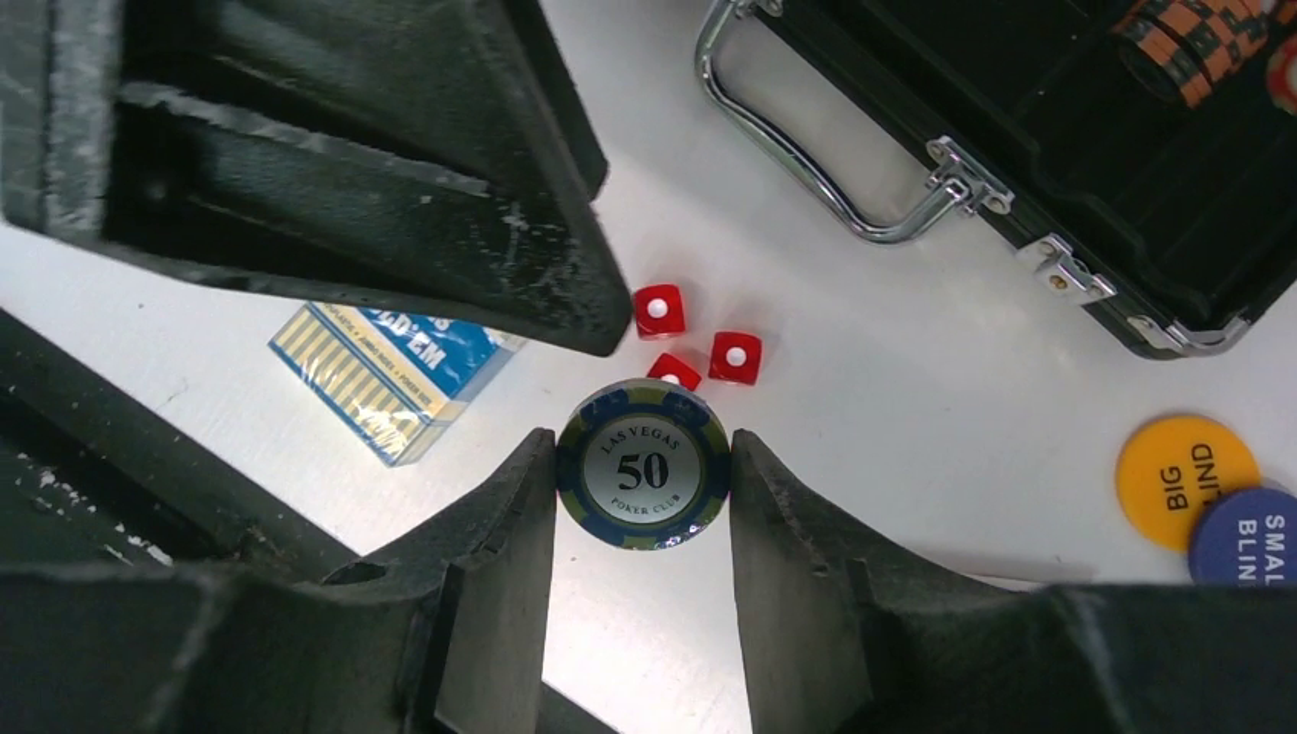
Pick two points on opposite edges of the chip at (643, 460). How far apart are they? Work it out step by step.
True span ≈ 3.9 cm
Edges: (643, 378), (643, 548)
Apparent span = 548 - 378 = 170 px
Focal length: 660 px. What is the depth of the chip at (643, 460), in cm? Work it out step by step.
Distance = focal length × true span / apparent span = 660 × 3.9 / 170 = 15.1 cm
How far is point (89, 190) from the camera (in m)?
0.080
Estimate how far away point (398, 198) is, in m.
0.101
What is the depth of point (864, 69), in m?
0.226
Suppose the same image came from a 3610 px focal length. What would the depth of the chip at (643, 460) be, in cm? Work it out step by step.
Distance = focal length × true span / apparent span = 3610 × 3.9 / 170 = 82.8 cm
